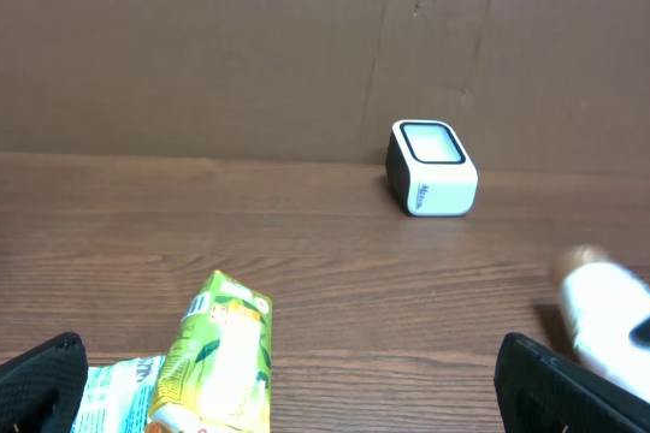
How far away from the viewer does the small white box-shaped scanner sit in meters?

approx. 0.483 m

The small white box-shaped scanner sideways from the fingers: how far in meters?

right 0.179 m

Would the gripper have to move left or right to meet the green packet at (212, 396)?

left

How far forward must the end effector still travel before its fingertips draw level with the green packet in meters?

approx. 0.084 m

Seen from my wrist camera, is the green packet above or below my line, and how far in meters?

down 0.117 m

